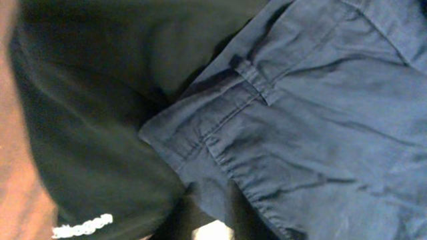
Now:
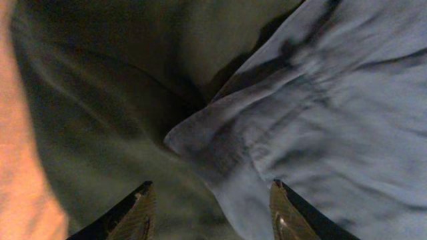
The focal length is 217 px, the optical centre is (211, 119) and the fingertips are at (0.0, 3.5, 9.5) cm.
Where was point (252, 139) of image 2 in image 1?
[206, 130]
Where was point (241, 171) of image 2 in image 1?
[198, 155]
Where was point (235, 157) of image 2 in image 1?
[193, 144]
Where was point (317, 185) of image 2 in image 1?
[257, 164]
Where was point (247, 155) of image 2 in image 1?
[202, 143]
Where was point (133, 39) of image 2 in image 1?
[112, 56]
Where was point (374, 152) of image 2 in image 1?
[302, 138]
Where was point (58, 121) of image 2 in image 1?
[49, 123]
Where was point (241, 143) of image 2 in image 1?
[197, 134]
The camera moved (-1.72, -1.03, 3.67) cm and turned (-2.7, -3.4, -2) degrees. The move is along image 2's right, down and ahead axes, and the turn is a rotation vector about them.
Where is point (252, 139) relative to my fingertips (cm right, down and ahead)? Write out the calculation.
Match in image 1: (206, 130)
Lens distortion: small
With the camera's turn undone = (206, 130) rotated by (2.7, 3.4, 2) degrees = (219, 120)
Parallax in x = 219 - 252 = -33 px
Pixels from centre = 219 - 211 = 8 px
Depth = (focal length * move right - pixels from centre * move ahead) / parallax = (217 * (-1.72) - 8 * 3.67) / (-33) = (-373.24 - 29.36) / (-33) = -402.6 / (-33) = 12.2 cm
Right of the camera = (x - centre x) * depth / focal length = (252 - 211) * 12.2 / 217 = 2.3 cm
Down from the camera = (y - centre y) * depth / focal length = (139 - 119) * 12.2 / 217 = 1.1 cm
Offset = (right, down, depth) - fingertips = (2.3, 1.1, 12.2) - (0.0, 3.5, 9.5) = (2.3, -2.4, 2.7) cm
Between the fingers? no
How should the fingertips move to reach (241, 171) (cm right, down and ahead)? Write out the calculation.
Match in image 1: (198, 155)
Lens distortion: small
With the camera's turn undone = (198, 155) rotated by (2.7, 3.4, 2) degrees = (210, 144)
Parallax in x = 210 - 241 = -31 px
Pixels from centre = 210 - 211 = -1 px
Depth = (focal length * move right - pixels from centre * move ahead) / parallax = (217 * (-1.72) - (-1) * 3.67) / (-31) = (-373.24 - (-3.67)) / (-31) = -369.57 / (-31) = 11.9 cm
Right of the camera = (x - centre x) * depth / focal length = (241 - 211) * 11.9 / 217 = 1.6 cm
Down from the camera = (y - centre y) * depth / focal length = (171 - 119) * 11.9 / 217 = 2.9 cm
Offset = (right, down, depth) - fingertips = (1.6, 2.9, 11.9) - (0.0, 3.5, 9.5) = (1.6, -0.6, 2.4) cm
Between the fingers? no
